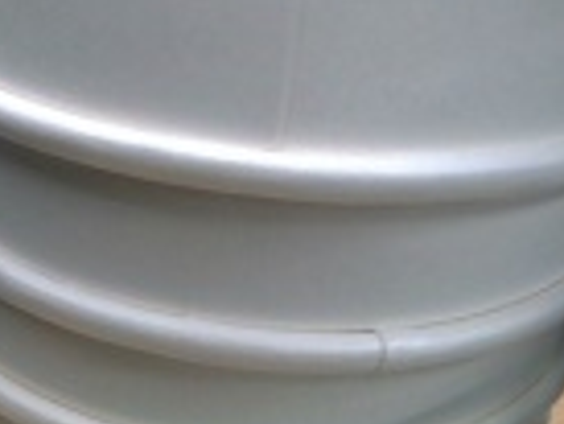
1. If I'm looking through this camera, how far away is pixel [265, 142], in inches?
~2.4 inches.
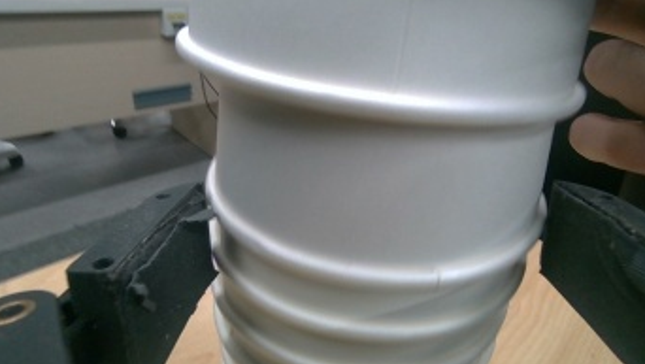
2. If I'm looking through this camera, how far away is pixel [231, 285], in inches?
~3.2 inches.
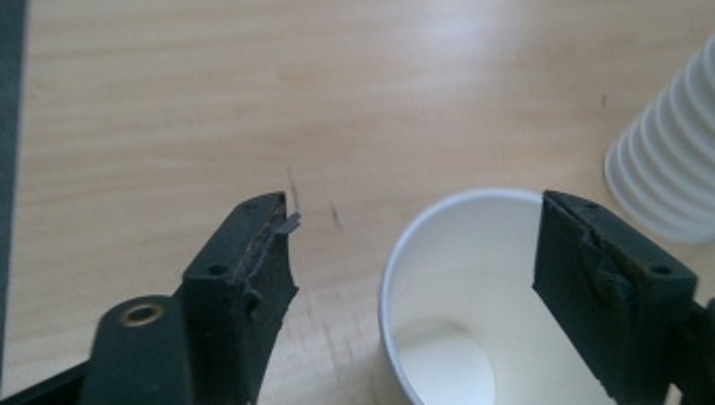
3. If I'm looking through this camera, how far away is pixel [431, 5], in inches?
~15.5 inches.
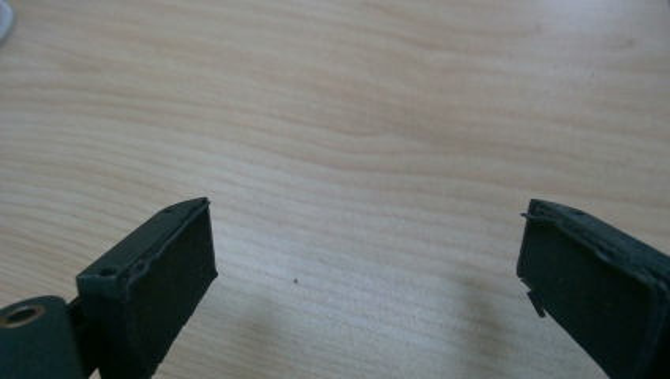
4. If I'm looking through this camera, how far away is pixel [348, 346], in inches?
~4.2 inches.
